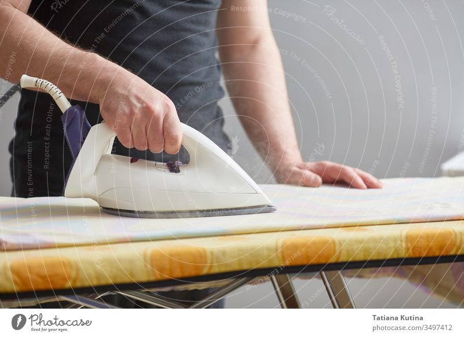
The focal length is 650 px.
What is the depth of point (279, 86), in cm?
121.0
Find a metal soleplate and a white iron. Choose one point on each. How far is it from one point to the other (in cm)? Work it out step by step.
Metal soleplate: at (192, 213), depth ~ 82.7 cm
White iron: at (156, 179), depth ~ 83.2 cm
Gap across the image ~ 6.3 cm
Depth gap = 83.2 - 82.7 = 0.5 cm
Total distance = sqrt(gap across the image**2 + depth gap**2) = sqrt(6.3**2 + 0.5**2) = 6.3 cm
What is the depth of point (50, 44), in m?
0.829
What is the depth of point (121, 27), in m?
1.054
